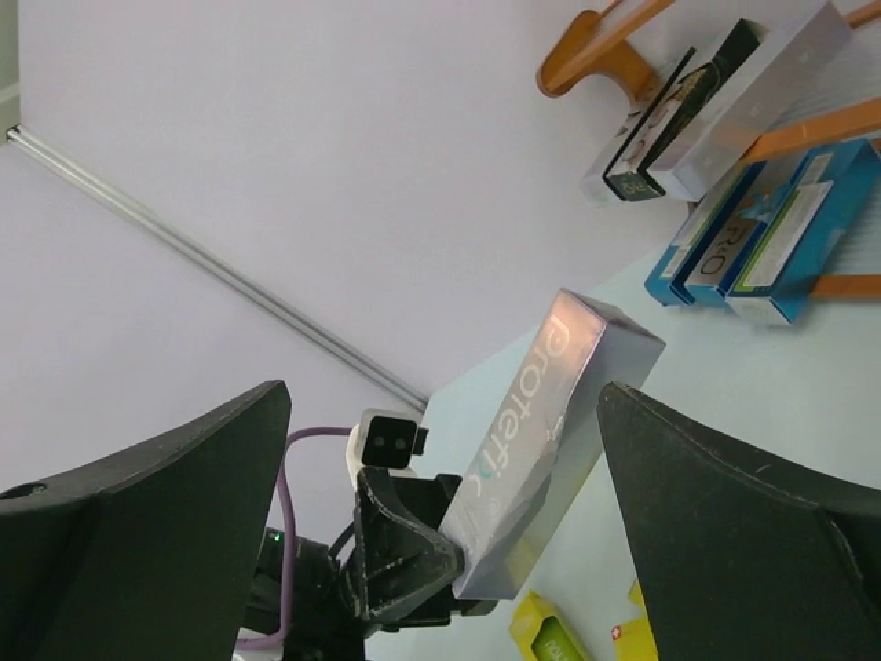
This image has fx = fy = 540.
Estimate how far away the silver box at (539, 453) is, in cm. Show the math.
Real size ≈ 5.3 cm
Edge pixels: (491, 429), (585, 477)
Apparent size = √((585 − 491)² + (477 − 429)²) = 106 px
Distance from the camera = focal length × real size / apparent size = 540 × 5.3 / 106 = 27.0 cm
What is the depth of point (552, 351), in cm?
25.5
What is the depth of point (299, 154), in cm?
81.8
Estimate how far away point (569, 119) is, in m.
0.671
